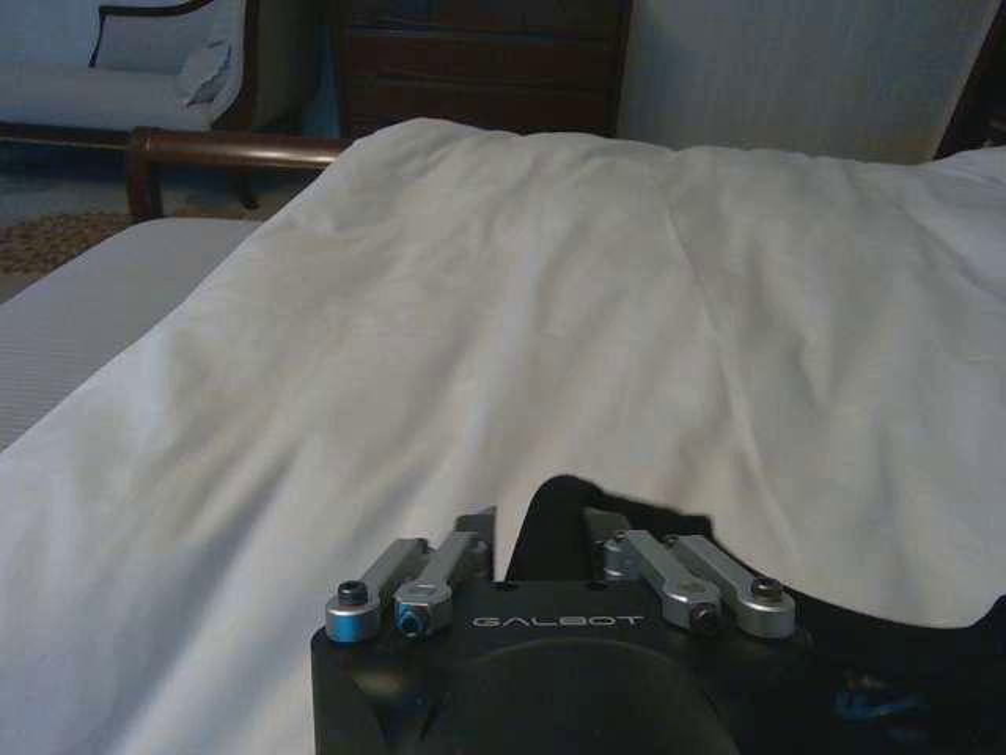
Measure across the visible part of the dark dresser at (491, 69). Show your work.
Real size ≈ 113.1 cm
Edge pixels: (335, 69), (621, 69)
Apparent size = 621 − 335 = 286 px
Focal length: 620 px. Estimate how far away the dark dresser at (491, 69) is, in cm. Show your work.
Depth = focal length × real size ÷ apparent size = 620 × 113.1 ÷ 286 = 245.2 cm
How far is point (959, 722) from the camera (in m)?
0.255
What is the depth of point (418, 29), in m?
2.364
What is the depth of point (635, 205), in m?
0.800
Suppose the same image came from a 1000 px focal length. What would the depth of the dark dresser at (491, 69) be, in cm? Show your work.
Depth = focal length × real size ÷ apparent size = 1000 × 113.1 ÷ 286 = 395.5 cm
